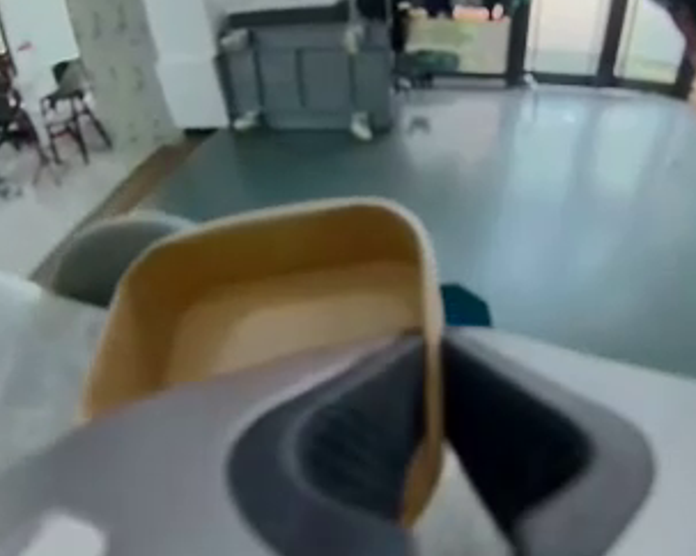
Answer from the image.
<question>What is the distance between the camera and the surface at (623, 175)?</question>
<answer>From the viewpoint of this photo, the surface at (623, 175) is 136 cm away.</answer>
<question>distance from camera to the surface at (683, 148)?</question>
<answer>The z-distance from the camera to the surface at (683, 148) is 141 cm.</answer>
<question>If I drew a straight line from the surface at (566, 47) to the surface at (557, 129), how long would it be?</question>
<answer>Measured in 3D, the distance from the surface at (566, 47) to the surface at (557, 129) is 90 cm.</answer>
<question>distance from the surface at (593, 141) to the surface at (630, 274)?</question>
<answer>A straight line from the surface at (593, 141) to the surface at (630, 274) would be 105 cm long.</answer>
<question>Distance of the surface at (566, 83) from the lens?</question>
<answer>Measured from the camera, the surface at (566, 83) is 205 cm away.</answer>
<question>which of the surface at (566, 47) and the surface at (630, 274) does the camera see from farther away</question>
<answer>Seen from the camera, of the surface at (566, 47) and the surface at (630, 274) the further one is the surface at (566, 47).</answer>
